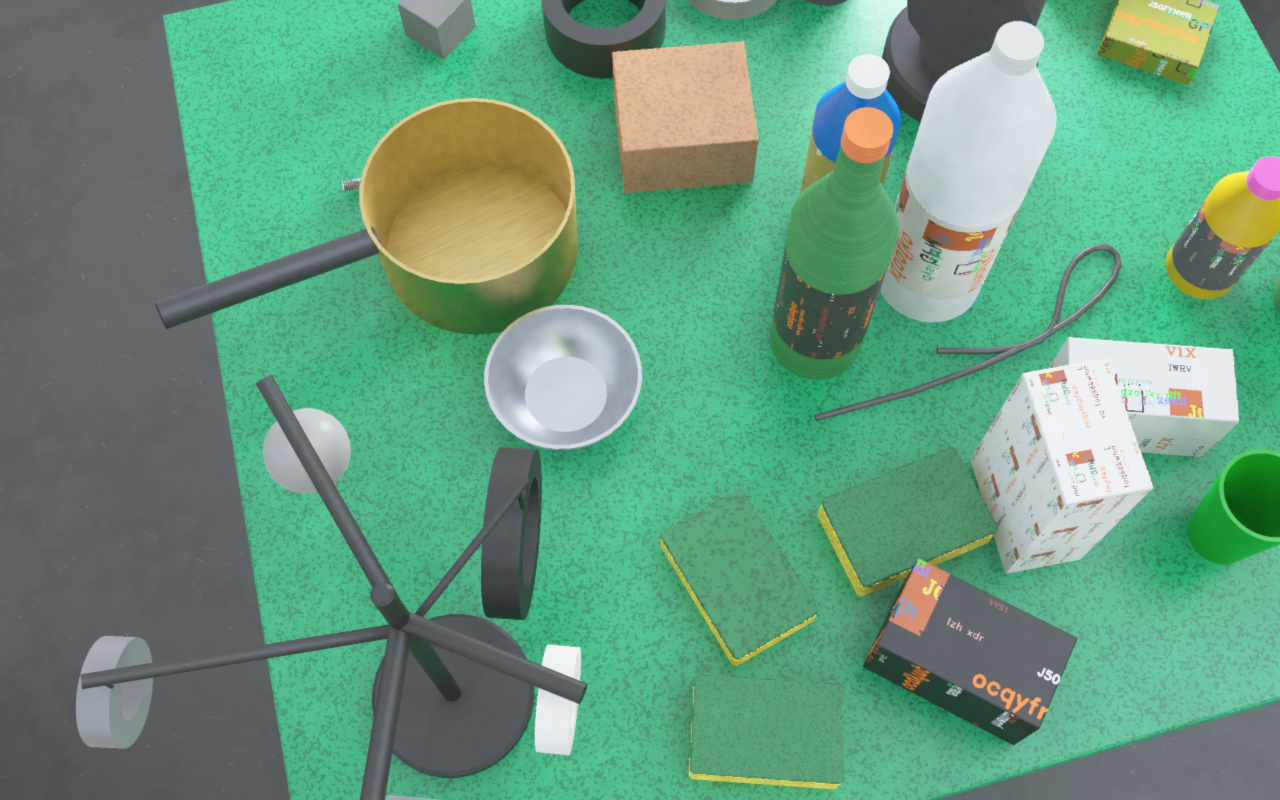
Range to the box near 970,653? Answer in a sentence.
Along the camera's viewing axis, the box near 970,653 is 94.1 cm out.

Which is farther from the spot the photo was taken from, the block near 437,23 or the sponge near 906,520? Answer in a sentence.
Comparing the block near 437,23 with the sponge near 906,520, the object at greater depth is the block.

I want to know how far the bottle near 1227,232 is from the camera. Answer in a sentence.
Relative to the camera, the bottle near 1227,232 sits at a depth of 104.3 cm.

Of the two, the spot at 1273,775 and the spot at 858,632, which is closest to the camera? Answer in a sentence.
Of the spot at 1273,775 and the spot at 858,632, the one in front from the camera's view is the spot at 858,632.

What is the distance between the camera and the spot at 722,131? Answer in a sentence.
The depth of the spot at 722,131 is 112.2 cm.

